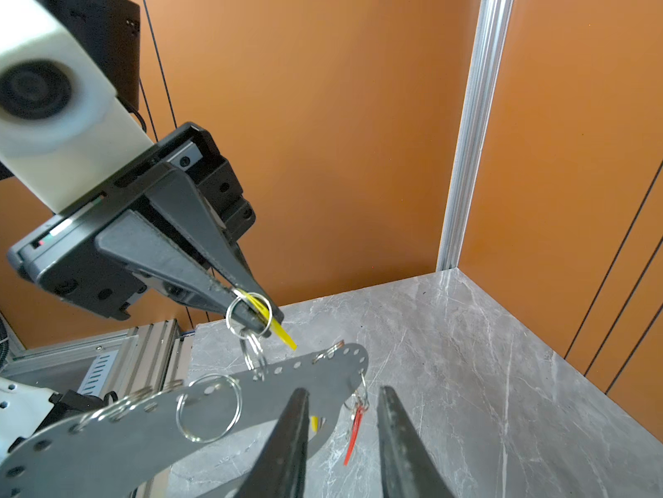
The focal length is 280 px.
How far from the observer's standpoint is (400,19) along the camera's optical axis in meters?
0.514

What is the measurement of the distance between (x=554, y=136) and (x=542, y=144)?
0.026m

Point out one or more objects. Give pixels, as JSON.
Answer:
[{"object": "keyring", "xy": [212, 410]}, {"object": "red-tagged key", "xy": [354, 430]}]

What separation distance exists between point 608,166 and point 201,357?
776 mm

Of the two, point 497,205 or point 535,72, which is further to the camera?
point 497,205

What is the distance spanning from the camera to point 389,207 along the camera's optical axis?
0.692 meters

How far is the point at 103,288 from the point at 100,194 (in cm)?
4.3

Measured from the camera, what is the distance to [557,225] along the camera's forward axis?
0.505 meters

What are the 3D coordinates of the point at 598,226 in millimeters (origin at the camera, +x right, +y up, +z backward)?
(442, 35, -441)

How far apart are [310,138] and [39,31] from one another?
1.710 feet

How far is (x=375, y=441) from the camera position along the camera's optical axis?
42.8cm

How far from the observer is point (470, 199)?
0.706 m

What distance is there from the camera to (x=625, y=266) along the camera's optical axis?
0.416 metres

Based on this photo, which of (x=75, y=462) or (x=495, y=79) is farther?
(x=495, y=79)

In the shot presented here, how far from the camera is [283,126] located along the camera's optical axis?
0.544 meters

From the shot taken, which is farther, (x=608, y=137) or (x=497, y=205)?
(x=497, y=205)

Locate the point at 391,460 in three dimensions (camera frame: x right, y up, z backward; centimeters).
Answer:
(1.5, -4.9, -7.0)

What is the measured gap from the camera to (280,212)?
2.032ft
